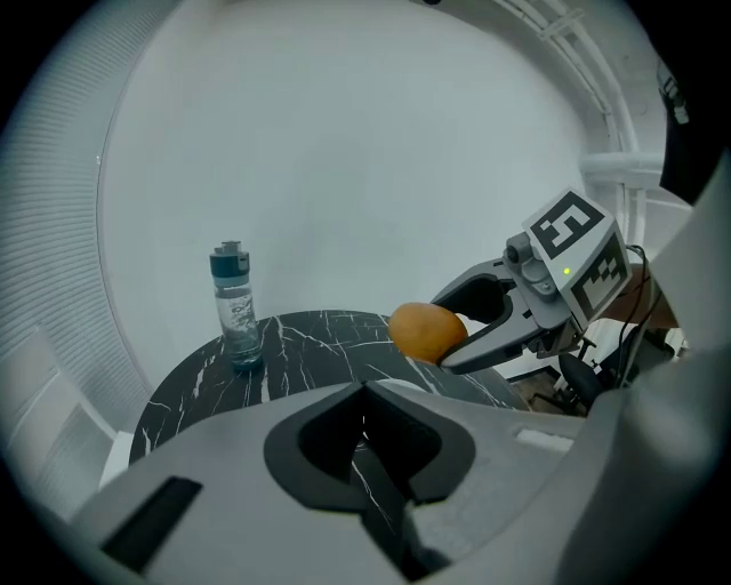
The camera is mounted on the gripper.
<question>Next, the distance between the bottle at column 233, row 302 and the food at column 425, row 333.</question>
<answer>Around 31.0 centimeters.</answer>
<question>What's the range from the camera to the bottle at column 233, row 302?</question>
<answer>Around 26.2 centimeters.</answer>
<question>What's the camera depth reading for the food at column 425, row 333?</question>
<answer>Around 15.5 centimeters.</answer>
